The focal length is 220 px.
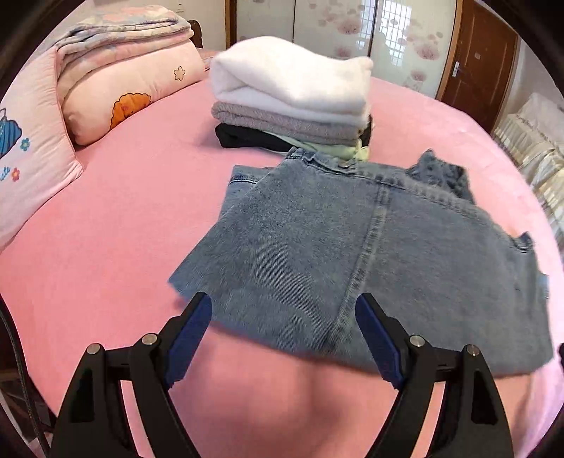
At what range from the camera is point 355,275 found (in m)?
0.182

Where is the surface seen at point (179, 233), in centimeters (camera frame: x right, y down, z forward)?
(-10.9, -0.6, 21.8)

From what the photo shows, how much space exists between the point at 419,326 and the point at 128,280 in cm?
28.3

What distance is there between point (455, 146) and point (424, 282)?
1.796ft

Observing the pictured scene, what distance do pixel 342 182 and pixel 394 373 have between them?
231 mm

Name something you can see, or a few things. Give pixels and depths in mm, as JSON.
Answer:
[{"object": "pink bedspread", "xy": [123, 247], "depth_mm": 203}]

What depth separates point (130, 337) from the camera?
0.146 metres

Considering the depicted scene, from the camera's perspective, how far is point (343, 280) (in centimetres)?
17.9

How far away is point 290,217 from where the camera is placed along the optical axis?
0.712ft

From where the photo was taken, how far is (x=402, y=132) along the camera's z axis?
41.8cm

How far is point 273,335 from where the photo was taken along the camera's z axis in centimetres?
15.0

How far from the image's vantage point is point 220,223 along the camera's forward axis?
0.203 metres

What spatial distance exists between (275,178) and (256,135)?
12.8cm

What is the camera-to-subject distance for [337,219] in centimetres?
21.8

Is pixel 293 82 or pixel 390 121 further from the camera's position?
pixel 390 121

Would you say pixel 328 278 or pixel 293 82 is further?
pixel 293 82

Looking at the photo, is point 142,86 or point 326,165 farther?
point 142,86

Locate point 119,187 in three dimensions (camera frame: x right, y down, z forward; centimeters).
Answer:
(-25.6, -8.3, 26.9)
